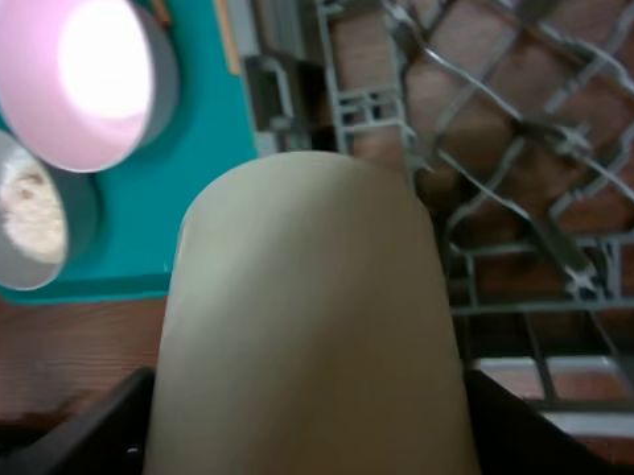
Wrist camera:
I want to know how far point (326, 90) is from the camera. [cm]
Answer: Roughly 24 centimeters from the viewpoint.
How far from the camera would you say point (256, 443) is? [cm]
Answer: Its depth is about 6 centimeters.
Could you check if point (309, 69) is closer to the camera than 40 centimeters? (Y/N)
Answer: Y.
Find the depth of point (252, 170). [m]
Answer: 0.09 meters or so.
